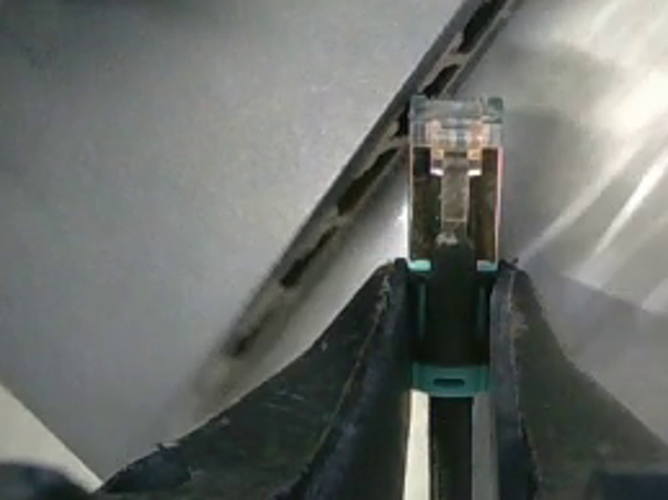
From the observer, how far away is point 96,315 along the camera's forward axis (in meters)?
0.184

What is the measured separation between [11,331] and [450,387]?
3.58 inches

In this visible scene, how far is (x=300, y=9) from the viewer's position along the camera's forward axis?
0.505 ft

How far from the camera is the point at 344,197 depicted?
15.9 cm

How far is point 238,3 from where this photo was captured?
158 mm

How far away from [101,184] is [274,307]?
3.7cm

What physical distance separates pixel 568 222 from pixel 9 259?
0.332 feet

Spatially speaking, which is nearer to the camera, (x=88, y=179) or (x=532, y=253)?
(x=532, y=253)

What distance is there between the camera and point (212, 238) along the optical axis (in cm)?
17.0

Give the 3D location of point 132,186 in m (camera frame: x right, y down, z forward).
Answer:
(-0.033, -0.011, 0.175)

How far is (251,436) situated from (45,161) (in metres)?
0.105

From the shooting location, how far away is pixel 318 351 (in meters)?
0.112

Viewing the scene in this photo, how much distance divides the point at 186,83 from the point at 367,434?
86mm

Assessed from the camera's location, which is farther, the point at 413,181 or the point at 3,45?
the point at 3,45

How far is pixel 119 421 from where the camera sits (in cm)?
18.7

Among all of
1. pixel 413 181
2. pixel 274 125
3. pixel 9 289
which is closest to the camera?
pixel 413 181

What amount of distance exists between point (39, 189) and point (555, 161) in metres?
0.091

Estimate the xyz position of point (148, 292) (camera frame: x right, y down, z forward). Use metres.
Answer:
(-0.031, 0.007, 0.178)

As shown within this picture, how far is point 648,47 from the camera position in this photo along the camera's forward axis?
13.3 cm

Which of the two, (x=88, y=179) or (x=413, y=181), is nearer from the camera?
(x=413, y=181)

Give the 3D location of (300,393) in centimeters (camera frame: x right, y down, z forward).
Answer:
(-0.3, 1.3, 10.0)

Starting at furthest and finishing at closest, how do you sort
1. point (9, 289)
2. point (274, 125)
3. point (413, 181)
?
point (9, 289), point (274, 125), point (413, 181)

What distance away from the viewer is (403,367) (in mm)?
127
